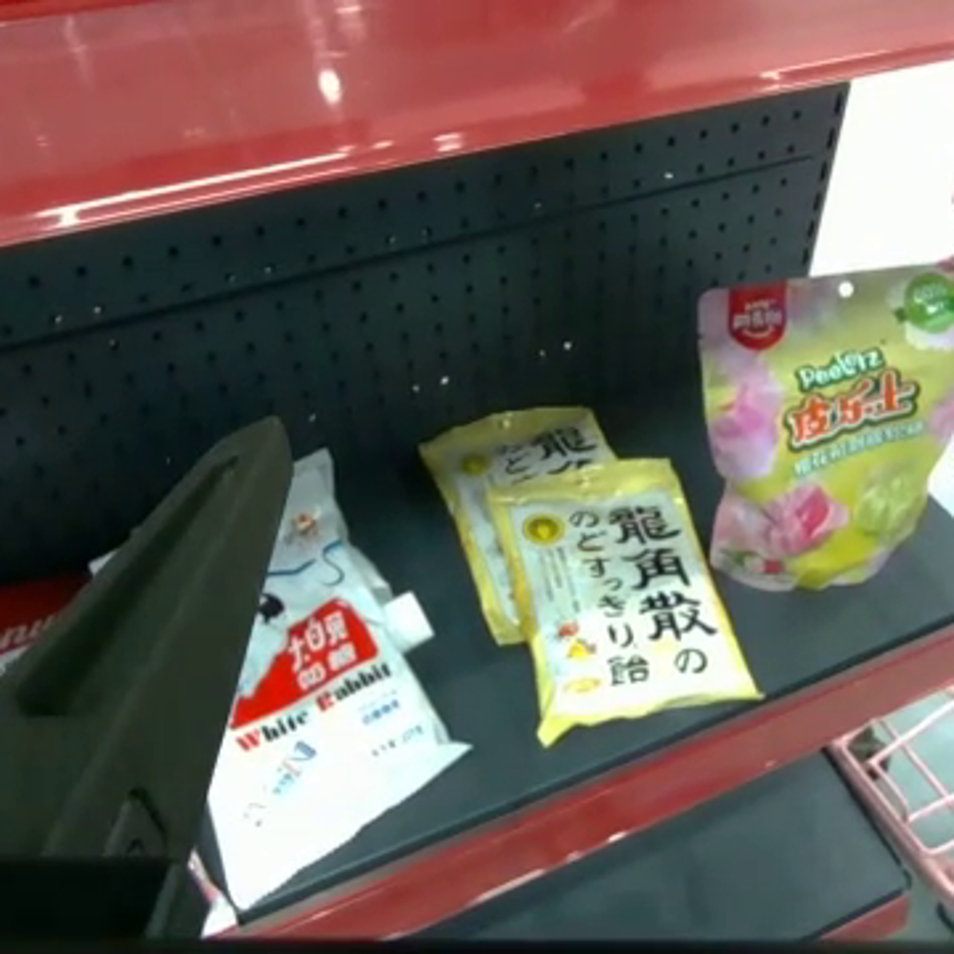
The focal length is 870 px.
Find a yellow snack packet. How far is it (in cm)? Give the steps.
Position in the image: (634, 645)
Edges: (523, 615), (709, 574)
Size in the image = sqrt((709 - 523)^2 + (615 - 574)^2) = 190 px
True size: about 12.0 cm
Depth = focal length * true size / size in the image = 870 * 12.0 / 190 = 54.9 cm
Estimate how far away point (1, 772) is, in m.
0.072
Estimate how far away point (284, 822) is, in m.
0.443
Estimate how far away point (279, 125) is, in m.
0.170
